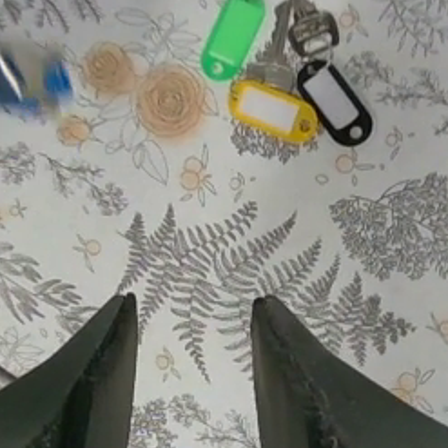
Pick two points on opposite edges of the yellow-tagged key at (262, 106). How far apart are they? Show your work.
Real size ≈ 4.9 cm
Edge pixels: (230, 93), (317, 130)
Apparent size = √((317 − 230)² + (130 − 93)²) = 95 px
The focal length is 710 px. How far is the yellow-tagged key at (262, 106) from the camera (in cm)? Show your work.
Distance = focal length × real size ÷ apparent size = 710 × 4.9 ÷ 95 = 36.6 cm
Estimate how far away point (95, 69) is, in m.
0.391
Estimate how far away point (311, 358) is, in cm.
10.6
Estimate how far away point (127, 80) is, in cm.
38.7
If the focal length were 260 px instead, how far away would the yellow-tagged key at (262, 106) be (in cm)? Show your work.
Distance = focal length × real size ÷ apparent size = 260 × 4.9 ÷ 95 = 13.4 cm
